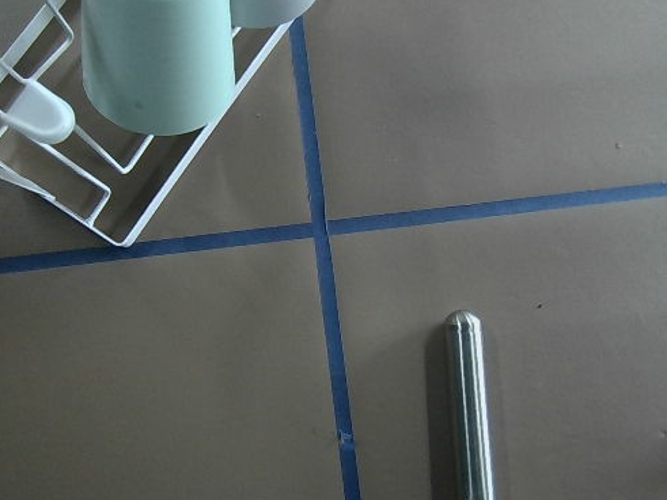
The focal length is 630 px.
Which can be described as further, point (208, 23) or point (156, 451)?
point (156, 451)

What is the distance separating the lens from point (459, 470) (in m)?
0.38

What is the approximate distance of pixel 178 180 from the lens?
1.330 ft

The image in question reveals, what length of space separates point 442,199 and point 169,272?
0.18 m

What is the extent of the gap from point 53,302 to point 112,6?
20.7 centimetres

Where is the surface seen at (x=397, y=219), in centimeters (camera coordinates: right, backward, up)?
(4.2, -41.0, 2.0)

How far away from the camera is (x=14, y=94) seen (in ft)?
1.33

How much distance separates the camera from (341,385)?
399mm

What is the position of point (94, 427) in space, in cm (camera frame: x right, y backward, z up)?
(-14.6, -39.0, -10.9)

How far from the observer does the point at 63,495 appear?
386 mm

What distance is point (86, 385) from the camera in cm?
39.2

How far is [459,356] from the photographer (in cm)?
38.8

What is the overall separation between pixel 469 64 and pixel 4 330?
342mm

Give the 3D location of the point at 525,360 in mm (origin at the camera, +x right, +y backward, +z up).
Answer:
(124, -406, -71)

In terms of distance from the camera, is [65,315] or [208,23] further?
[65,315]

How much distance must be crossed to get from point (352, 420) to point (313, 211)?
13.5 centimetres

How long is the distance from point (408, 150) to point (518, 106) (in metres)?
0.08

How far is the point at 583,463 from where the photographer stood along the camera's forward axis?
402 mm

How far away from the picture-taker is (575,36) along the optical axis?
1.396 feet

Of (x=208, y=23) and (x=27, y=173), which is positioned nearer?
(x=208, y=23)

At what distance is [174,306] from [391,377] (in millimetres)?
144
